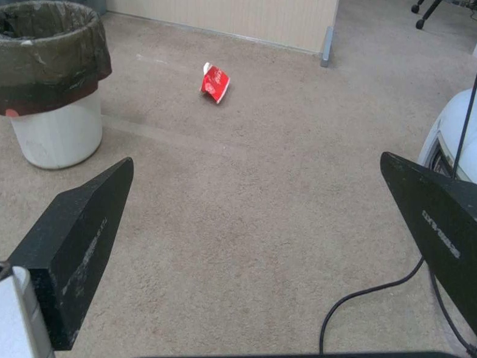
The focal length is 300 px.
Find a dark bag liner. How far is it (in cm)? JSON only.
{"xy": [41, 55], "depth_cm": 60.1}
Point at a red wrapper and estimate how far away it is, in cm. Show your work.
Pixel: (216, 80)
Endpoints: (206, 92), (220, 70)
Size in the image = sqrt((220 - 206)^2 + (92 - 70)^2) = 26 px
True size: about 9.2 cm
Distance = focal length * true size / size in the image = 300 * 9.2 / 26 = 106.2 cm
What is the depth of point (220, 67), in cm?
123.5
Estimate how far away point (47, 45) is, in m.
0.599
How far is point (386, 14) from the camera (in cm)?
207.2
